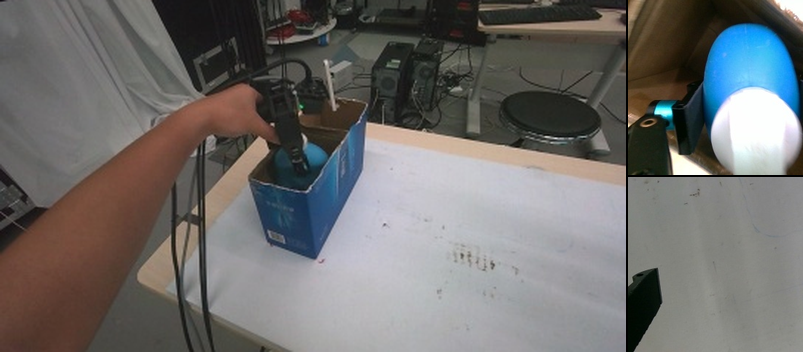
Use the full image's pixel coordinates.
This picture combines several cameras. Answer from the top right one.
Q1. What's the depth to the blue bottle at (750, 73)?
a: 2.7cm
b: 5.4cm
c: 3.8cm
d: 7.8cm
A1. d

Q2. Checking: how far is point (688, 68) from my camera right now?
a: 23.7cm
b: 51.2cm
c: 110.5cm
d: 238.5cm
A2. a

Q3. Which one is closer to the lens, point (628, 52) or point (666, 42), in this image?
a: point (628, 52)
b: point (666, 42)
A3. a

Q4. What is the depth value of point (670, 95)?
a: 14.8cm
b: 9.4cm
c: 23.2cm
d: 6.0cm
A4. a

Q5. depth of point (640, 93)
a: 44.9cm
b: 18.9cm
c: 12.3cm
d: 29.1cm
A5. c

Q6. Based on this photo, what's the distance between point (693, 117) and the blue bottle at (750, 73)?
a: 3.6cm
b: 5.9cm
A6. a

